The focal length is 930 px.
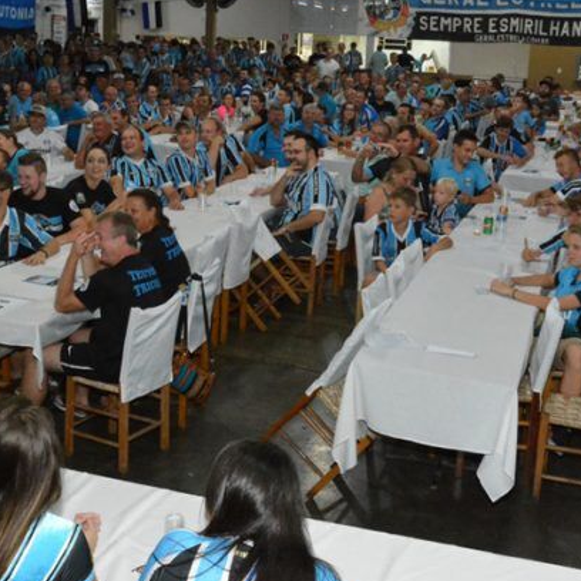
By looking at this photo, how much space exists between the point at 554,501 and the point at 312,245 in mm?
2810

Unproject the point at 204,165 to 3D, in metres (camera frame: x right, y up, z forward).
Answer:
(-0.69, 0.99, 7.41)

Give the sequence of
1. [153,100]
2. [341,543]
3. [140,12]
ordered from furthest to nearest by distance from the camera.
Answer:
[140,12]
[153,100]
[341,543]

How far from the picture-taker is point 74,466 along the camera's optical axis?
4267 mm

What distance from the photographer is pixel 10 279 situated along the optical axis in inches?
180

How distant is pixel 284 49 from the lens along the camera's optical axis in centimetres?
2464

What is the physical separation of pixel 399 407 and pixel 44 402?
6.49 feet

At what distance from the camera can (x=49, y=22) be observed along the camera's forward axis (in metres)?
23.9

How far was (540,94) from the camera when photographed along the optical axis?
1478cm

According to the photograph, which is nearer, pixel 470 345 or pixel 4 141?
pixel 470 345

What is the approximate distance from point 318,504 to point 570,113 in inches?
496

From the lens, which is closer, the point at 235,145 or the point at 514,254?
the point at 514,254

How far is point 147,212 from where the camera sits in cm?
466

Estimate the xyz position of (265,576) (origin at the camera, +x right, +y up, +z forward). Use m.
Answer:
(-0.04, -0.48, 1.58)

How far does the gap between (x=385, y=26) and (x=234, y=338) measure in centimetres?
1571

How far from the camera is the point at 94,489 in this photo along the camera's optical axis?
8.55 ft

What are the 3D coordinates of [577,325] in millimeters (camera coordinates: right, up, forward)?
(1386, -167, 4570)

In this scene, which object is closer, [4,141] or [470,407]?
[470,407]

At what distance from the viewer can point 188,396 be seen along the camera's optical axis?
185 inches

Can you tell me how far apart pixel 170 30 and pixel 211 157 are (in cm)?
1607

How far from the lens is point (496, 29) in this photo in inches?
766

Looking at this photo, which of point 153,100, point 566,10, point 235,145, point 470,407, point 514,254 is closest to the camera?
point 470,407

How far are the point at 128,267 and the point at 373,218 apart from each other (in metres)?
1.98
